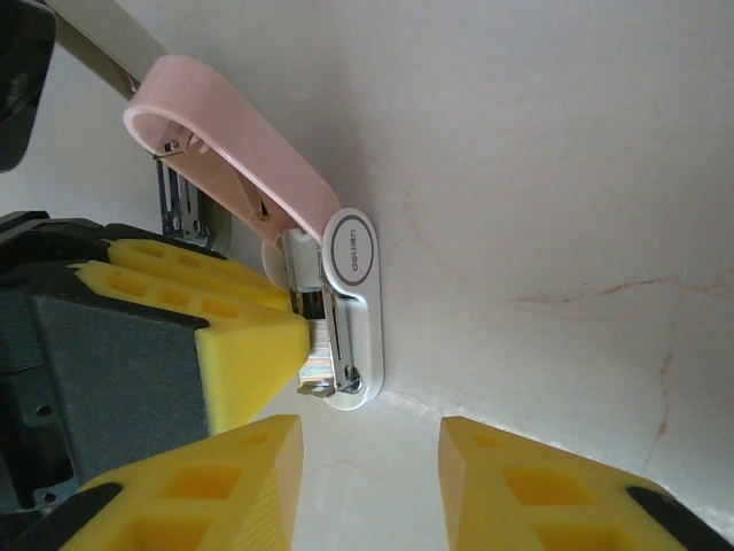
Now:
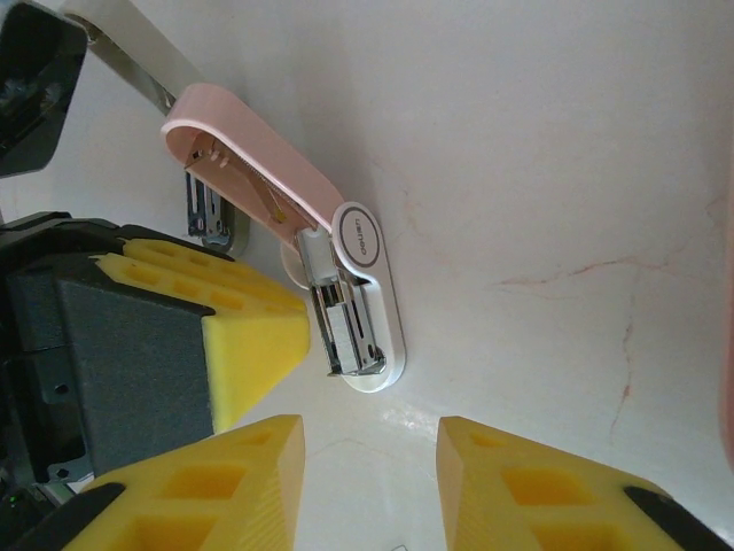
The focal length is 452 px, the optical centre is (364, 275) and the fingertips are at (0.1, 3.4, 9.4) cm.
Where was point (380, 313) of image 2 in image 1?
[362, 333]
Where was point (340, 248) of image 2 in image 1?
[328, 265]
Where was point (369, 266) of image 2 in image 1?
[359, 284]
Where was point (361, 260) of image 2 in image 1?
[351, 277]
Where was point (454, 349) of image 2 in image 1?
[455, 371]
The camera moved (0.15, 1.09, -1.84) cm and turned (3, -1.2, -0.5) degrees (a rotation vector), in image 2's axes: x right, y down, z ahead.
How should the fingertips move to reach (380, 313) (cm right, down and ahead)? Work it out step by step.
Same point in image 1: (362, 333)
Lens distortion: small
With the camera's turn undone = (362, 333) rotated by (-3, 1.2, 0.5) degrees = (371, 357)
Disparity in y = 357 - 313 = 44 px
Pixels from centre = 357 - 275 = 82 px
Depth = (focal length × move down - pixels from centre × move ahead) / disparity = (452 × 1.09 - 82 × (-1.84)) / 44 = (492.68 - (-150.88)) / 44 = 643.56 / 44 = 14.6 cm
Right of the camera = (x - centre x) × depth / focal length = (380 - 364) × 14.6 / 452 = 0.5 cm
Down from the camera = (y - centre y) × depth / focal length = (313 - 275) × 14.6 / 452 = 1.2 cm
From the fingertips = (right, down, depth) - fingertips = (0.5, 1.2, 14.6) - (0.1, 3.4, 9.4) = (0.4, -2.2, 5.2) cm
Between the fingers? no
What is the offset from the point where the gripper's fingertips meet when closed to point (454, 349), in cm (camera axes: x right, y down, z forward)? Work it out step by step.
Same point in image 1: (455, 371)
Lens distortion: small
With the camera's turn undone = (455, 371) rotated by (-3, 1.2, 0.5) degrees = (465, 397)
Disparity in y = 397 - 349 = 48 px
Pixels from centre = 397 - 275 = 122 px
Depth = (focal length × move down - pixels from centre × move ahead) / disparity = (452 × 1.09 - 122 × (-1.84)) / 48 = (492.68 - (-224.48)) / 48 = 717.16 / 48 = 14.9 cm
Right of the camera = (x - centre x) × depth / focal length = (454 - 364) × 14.9 / 452 = 3.0 cm
Down from the camera = (y - centre y) × depth / focal length = (349 - 275) × 14.9 / 452 = 2.4 cm
From the fingertips = (right, down, depth) - fingertips = (3.0, 2.4, 14.9) - (0.1, 3.4, 9.4) = (2.9, -1.0, 5.5) cm
Between the fingers? no
